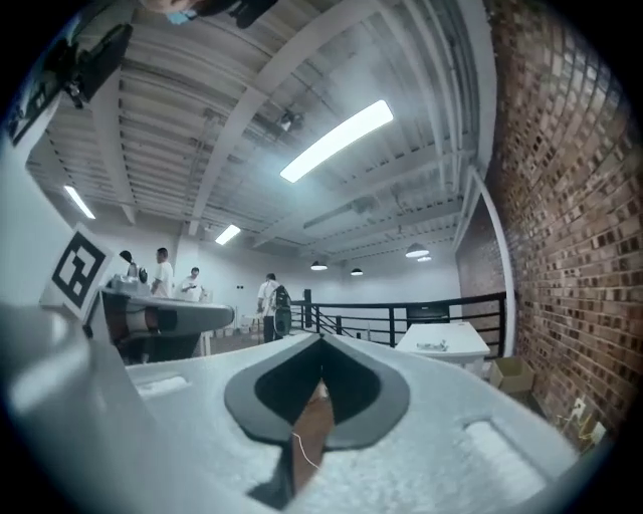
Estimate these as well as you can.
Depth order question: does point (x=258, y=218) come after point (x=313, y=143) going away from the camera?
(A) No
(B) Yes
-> B
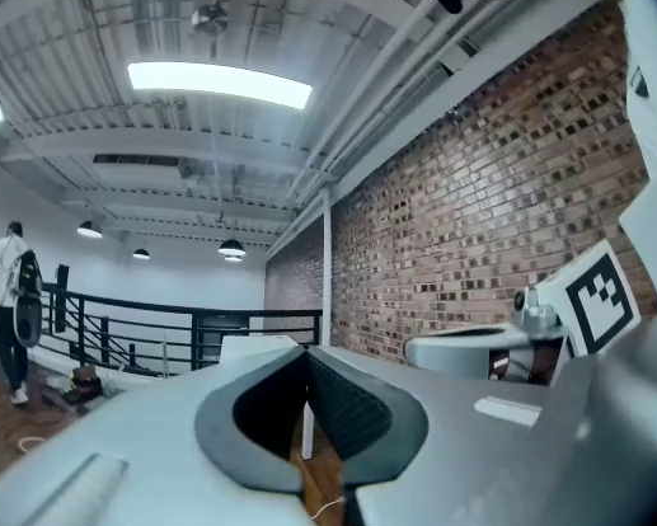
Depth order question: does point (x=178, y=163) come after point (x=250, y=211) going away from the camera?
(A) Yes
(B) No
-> B
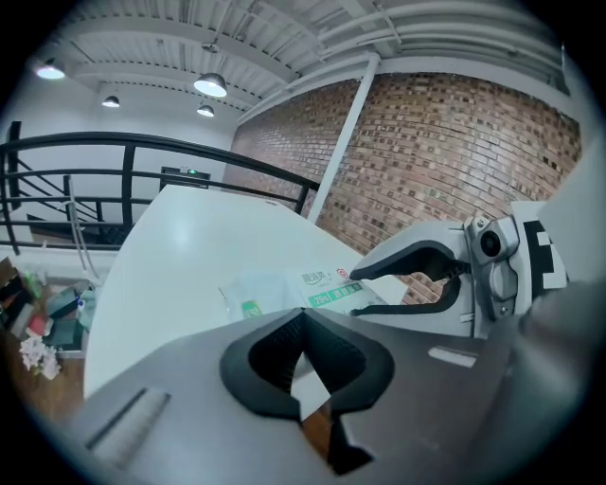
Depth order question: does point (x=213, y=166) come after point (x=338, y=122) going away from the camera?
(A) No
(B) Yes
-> B
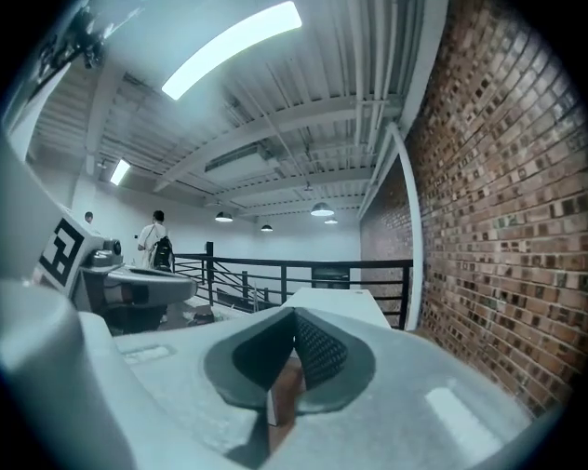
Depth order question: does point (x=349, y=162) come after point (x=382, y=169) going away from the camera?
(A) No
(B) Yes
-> B
